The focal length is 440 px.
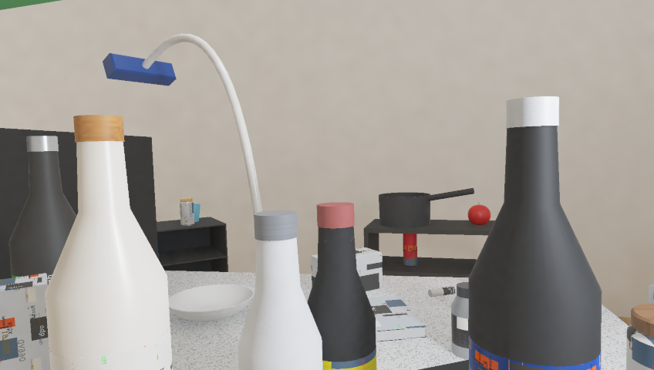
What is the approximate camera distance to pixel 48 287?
28.3 centimetres

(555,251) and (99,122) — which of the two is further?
(99,122)

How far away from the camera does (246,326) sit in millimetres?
304

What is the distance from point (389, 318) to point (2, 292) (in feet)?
1.64

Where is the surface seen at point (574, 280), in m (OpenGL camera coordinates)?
(0.139, -0.054, -0.246)

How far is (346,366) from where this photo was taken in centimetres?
33.1

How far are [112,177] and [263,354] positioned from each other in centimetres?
15.4

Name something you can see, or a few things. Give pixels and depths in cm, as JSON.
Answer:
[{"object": "bottle", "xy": [533, 262], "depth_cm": 25.1}, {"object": "bowl", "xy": [210, 301], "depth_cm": 81.0}]

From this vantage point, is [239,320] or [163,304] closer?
[163,304]

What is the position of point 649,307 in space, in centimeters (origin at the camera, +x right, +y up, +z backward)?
(29.5, -11.2, -40.2)

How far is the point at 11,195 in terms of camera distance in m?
0.69

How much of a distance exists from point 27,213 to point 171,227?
1580 mm

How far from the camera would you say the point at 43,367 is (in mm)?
352

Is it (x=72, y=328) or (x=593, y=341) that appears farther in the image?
(x=72, y=328)

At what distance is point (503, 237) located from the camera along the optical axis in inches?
10.49

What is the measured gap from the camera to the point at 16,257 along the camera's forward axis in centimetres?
47.2

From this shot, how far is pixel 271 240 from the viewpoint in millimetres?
296

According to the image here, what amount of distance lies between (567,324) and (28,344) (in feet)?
1.26
